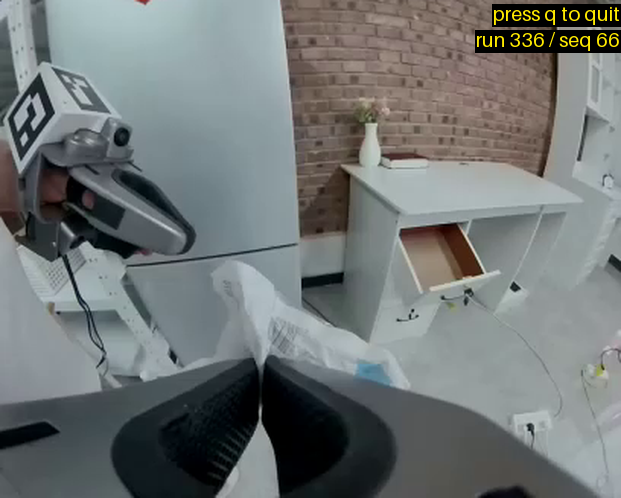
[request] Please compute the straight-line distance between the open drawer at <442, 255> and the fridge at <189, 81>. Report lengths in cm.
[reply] Around 111.0 centimeters, point to point.
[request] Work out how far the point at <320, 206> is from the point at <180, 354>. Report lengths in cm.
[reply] 109.8 centimeters or so.
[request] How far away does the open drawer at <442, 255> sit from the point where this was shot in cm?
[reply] Approximately 99.9 centimeters.
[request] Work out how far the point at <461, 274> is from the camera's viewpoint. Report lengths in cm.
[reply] About 94.0 centimeters from the camera.
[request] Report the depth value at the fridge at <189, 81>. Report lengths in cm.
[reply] 37.3 centimeters, roughly.
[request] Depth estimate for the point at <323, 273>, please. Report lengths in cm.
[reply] About 169.3 centimeters.
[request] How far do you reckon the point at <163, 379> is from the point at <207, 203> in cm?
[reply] About 53.6 centimeters apart.
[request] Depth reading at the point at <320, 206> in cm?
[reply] I'd say 139.3 centimeters.
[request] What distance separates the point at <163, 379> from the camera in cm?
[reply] Around 7.0 centimeters.
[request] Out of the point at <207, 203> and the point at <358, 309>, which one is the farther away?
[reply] That's the point at <358, 309>.
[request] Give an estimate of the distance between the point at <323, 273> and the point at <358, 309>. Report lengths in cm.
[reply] Somewhere around 42.9 centimeters.
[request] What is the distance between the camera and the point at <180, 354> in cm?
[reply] I'd say 86.3 centimeters.
